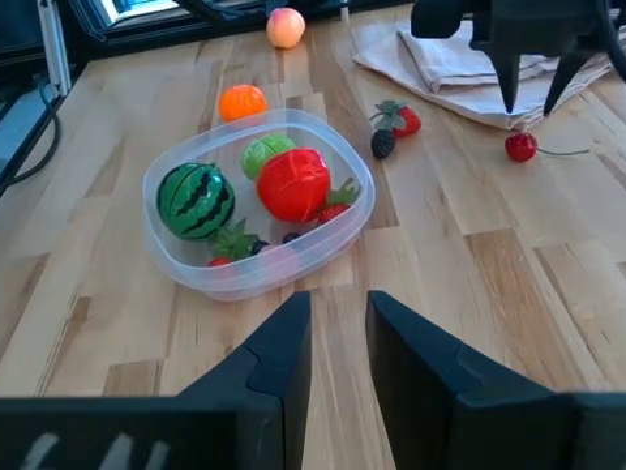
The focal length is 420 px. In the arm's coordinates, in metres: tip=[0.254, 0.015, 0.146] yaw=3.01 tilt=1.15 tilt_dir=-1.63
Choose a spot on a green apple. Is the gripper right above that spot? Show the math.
Green apple: pixel (274, 144)
Where the gripper would land: below the picture
Gap right in the picture: about -0.053 m
Gap up in the picture: about 0.242 m
Picture right, in the arm's axes = (cos(yaw), sin(yaw)) = (cos(3.01), sin(3.01)) = (-0.991, 0.131)
Picture up, in the arm's axes = (-sin(yaw), cos(yaw)) = (-0.131, -0.991)
Move = gap right * picture right + gap up * picture up = -0.053 * (-0.991, 0.131) + 0.242 * (-0.131, -0.991) = (0.021, -0.247) m
Target = tip + move = (0.254, 0.015) + (0.021, -0.247) = (0.275, -0.232) m
Length of the move = sqrt(0.021^2 + (-0.247)^2) = 0.248 m
Lined up (within 0.02 m)? 0.248 >= 0.02, so no
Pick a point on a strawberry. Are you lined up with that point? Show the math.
Strawberry: pixel (341, 197)
Where the gripper would land: below the picture
Gap right in the picture: about -0.002 m
Gap up in the picture: about 0.179 m
Picture right, in the arm's axes = (cos(yaw), sin(yaw)) = (cos(3.01), sin(3.01)) = (-0.991, 0.131)
Picture up, in the arm's axes = (-sin(yaw), cos(yaw)) = (-0.131, -0.991)
Move = gap right * picture right + gap up * picture up = -0.002 * (-0.991, 0.131) + 0.179 * (-0.131, -0.991) = (-0.021, -0.178) m
Target = tip + move = (0.254, 0.015) + (-0.021, -0.178) = (0.233, -0.163) m
Length of the move = sqrt((-0.021)^2 + (-0.178)^2) = 0.179 m
Lined up (within 0.02 m)? 0.179 >= 0.02, so no
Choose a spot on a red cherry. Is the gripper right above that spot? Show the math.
Red cherry: pixel (521, 144)
Where the gripper would land: below the picture
Gap right in the picture: about 0.152 m
Gap up in the picture: about 0.242 m
Picture right, in the arm's axes = (cos(yaw), sin(yaw)) = (cos(3.01), sin(3.01)) = (-0.991, 0.131)
Picture up, in the arm's axes = (-sin(yaw), cos(yaw)) = (-0.131, -0.991)
Move = gap right * picture right + gap up * picture up = 0.152 * (-0.991, 0.131) + 0.242 * (-0.131, -0.991) = (-0.182, -0.220) m
Target = tip + move = (0.254, 0.015) + (-0.182, -0.220) = (0.072, -0.205) m
Length of the move = sqrt((-0.182)^2 + (-0.220)^2) = 0.286 m
Lined up (within 0.02 m)? 0.286 >= 0.02, so no
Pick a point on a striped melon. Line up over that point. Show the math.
Striped melon: pixel (196, 195)
Where the gripper would land: below the picture
Gap right in the picture: about -0.104 m
Gap up in the picture: about 0.172 m
Picture right, in the arm's axes = (cos(yaw), sin(yaw)) = (cos(3.01), sin(3.01)) = (-0.991, 0.131)
Picture up, in the arm's axes = (-sin(yaw), cos(yaw)) = (-0.131, -0.991)
Move = gap right * picture right + gap up * picture up = -0.104 * (-0.991, 0.131) + 0.172 * (-0.131, -0.991) = (0.081, -0.184) m
Target = tip + move = (0.254, 0.015) + (0.081, -0.184) = (0.335, -0.169) m
Length of the move = sqrt(0.081^2 + (-0.184)^2) = 0.201 m
Lined up before the move (within 0.02 m)? 0.201 >= 0.02, so no
